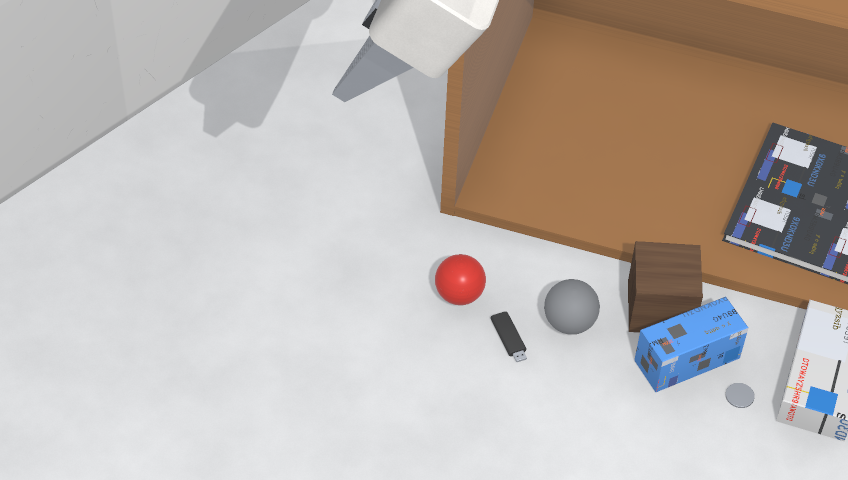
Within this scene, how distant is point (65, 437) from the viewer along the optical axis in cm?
124.1

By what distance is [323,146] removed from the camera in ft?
4.634

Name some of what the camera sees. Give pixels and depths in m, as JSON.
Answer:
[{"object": "box", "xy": [690, 344], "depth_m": 1.257}, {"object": "ball", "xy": [460, 279], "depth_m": 1.293}]

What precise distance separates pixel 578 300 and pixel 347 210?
0.659 ft

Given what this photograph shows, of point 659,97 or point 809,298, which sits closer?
point 809,298

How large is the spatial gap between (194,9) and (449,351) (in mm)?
390

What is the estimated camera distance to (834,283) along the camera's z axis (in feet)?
4.359

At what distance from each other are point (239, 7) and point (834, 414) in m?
0.611

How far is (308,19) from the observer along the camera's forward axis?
149.9cm

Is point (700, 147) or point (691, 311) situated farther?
point (700, 147)

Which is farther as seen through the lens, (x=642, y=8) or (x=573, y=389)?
(x=642, y=8)

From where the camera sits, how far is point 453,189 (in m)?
1.349

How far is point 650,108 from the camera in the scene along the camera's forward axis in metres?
1.432

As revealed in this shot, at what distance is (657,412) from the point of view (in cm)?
126.7

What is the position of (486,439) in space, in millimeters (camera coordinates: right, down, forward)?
(43, 136, 1249)

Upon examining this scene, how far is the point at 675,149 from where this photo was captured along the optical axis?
1.406 metres

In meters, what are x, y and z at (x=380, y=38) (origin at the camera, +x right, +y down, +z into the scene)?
(-0.020, -0.093, 0.847)

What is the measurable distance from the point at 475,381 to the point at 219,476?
19.1cm
